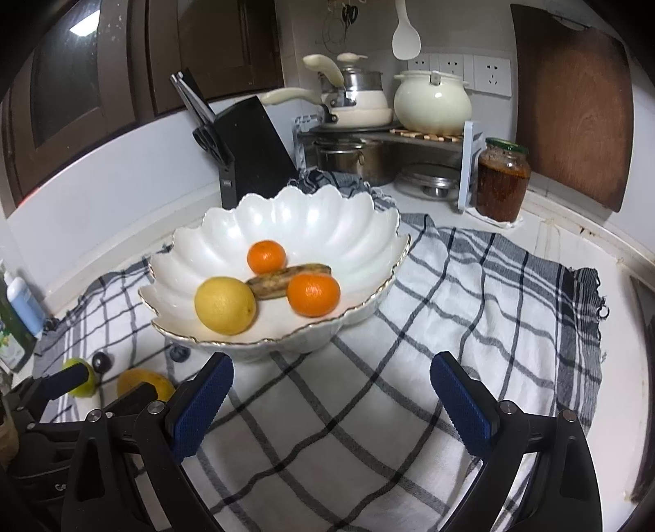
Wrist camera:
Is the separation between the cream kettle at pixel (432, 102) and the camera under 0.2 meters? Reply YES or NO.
NO.
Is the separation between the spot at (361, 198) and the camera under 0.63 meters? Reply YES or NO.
YES.
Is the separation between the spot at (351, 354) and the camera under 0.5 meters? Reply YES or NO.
YES.
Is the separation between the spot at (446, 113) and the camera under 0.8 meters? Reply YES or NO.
YES.
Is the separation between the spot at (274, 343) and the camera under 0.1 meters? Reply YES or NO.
NO.
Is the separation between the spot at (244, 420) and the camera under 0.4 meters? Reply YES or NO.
YES.
